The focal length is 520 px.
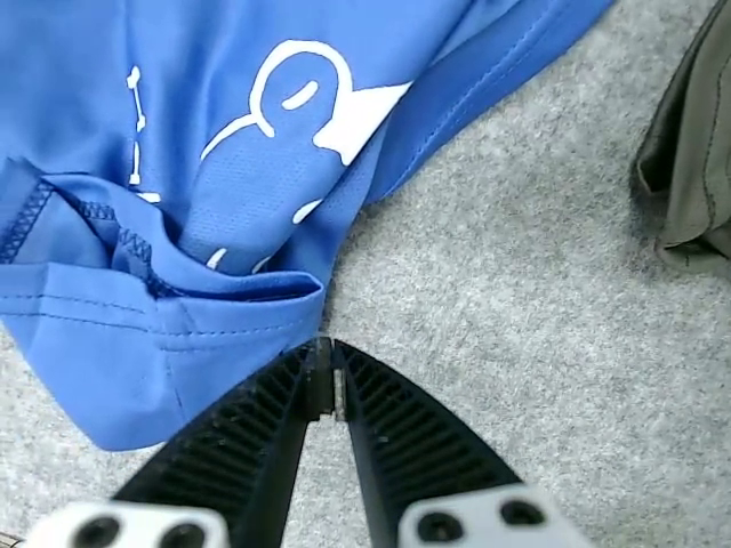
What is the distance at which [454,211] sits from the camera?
0.187 metres

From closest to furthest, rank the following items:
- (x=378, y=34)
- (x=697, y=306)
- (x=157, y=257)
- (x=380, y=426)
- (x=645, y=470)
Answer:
(x=380, y=426) < (x=378, y=34) < (x=157, y=257) < (x=697, y=306) < (x=645, y=470)

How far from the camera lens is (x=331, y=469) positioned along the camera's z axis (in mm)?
228

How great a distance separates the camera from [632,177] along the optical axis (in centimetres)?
18.1

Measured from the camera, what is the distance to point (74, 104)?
0.526ft

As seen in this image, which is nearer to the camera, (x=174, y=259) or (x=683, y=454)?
(x=174, y=259)

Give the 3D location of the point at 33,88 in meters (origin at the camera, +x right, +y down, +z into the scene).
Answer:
(-0.094, -0.053, 0.155)

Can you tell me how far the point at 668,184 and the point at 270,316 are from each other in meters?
0.139

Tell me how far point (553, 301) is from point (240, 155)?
0.424 ft

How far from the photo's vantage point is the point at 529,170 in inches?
7.13

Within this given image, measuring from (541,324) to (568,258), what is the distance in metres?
0.028

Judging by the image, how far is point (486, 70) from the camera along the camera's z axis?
0.150 metres

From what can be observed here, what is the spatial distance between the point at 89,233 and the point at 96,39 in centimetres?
5.9

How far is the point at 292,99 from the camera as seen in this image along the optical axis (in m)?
0.133

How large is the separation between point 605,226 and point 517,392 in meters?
0.074

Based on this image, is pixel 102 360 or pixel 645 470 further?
pixel 645 470

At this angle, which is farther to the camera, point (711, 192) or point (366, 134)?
point (711, 192)

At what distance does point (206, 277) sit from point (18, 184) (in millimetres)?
74

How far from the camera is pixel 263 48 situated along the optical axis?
13.7 centimetres

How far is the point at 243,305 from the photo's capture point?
0.135 metres

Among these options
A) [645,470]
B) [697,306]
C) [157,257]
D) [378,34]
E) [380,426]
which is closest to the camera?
[380,426]

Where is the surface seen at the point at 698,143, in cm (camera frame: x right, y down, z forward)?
(10.2, -3.7, 15.3)

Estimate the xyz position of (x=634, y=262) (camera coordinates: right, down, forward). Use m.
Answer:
(0.104, -0.002, 0.192)
